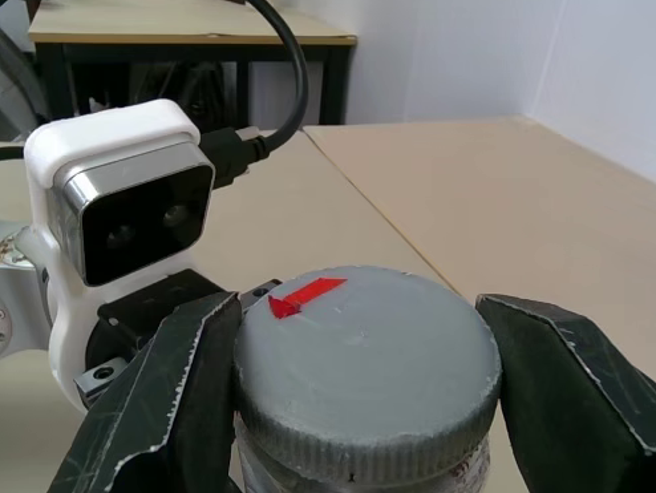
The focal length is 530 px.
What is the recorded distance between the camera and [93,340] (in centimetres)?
16.6

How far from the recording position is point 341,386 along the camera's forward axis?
0.271 feet

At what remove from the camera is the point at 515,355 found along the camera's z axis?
0.288ft

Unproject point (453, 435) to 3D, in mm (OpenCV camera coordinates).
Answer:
(19, 28, 77)

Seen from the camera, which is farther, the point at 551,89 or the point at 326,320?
the point at 551,89

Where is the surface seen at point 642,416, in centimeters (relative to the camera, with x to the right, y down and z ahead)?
(3.7, 2.0, 6.1)

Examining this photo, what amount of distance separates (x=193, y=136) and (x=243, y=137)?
3.4 cm

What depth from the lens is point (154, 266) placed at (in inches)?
6.74

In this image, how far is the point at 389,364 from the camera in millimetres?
87

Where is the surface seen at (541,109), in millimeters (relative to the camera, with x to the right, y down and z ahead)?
(344, -221, 854)

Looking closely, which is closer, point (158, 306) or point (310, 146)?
point (158, 306)

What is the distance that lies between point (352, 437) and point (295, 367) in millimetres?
16

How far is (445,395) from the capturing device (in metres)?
0.081

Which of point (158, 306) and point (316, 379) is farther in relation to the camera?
point (158, 306)

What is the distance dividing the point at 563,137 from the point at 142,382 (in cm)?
86.8

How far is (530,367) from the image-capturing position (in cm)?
8.2

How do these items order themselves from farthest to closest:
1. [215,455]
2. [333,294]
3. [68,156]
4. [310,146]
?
[310,146] → [68,156] → [333,294] → [215,455]

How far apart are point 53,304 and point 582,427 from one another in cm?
17.5

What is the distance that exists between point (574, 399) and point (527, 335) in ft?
0.052

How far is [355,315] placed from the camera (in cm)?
9.8

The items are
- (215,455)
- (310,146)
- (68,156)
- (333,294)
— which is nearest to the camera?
(215,455)

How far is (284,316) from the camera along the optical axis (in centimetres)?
9.8
